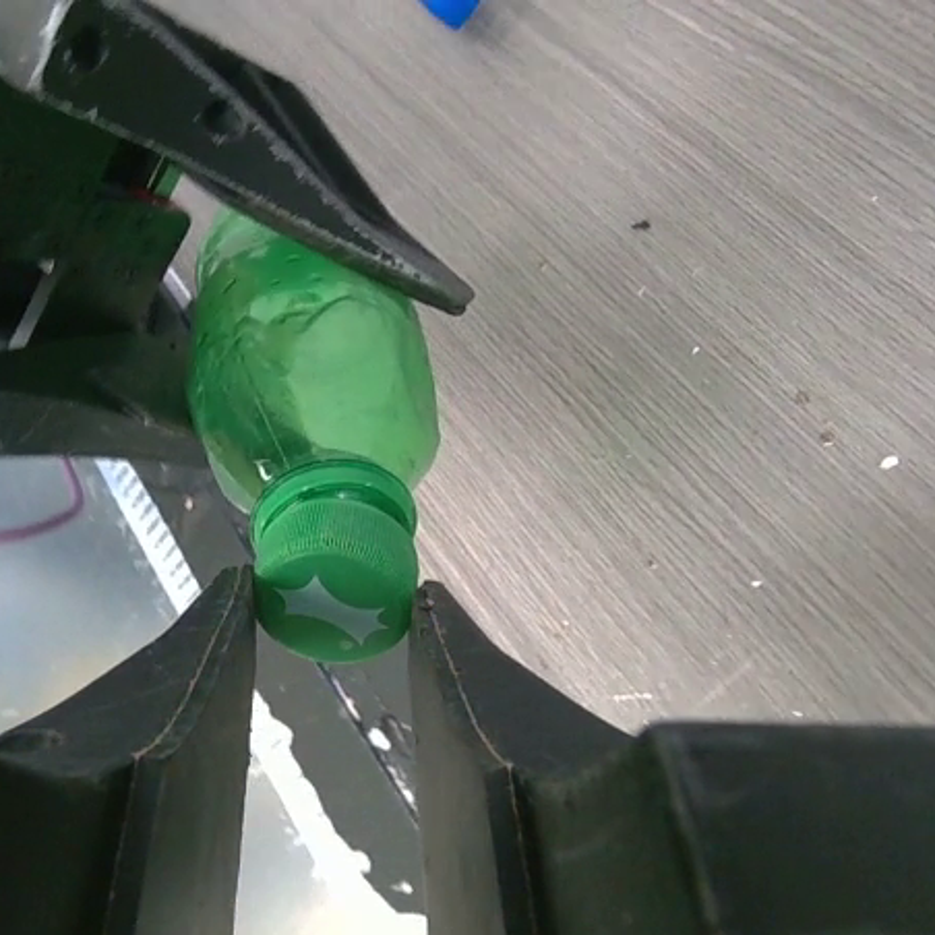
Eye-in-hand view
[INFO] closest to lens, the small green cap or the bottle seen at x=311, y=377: The small green cap
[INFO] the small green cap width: 0.03 m
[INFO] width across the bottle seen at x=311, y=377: 0.05 m
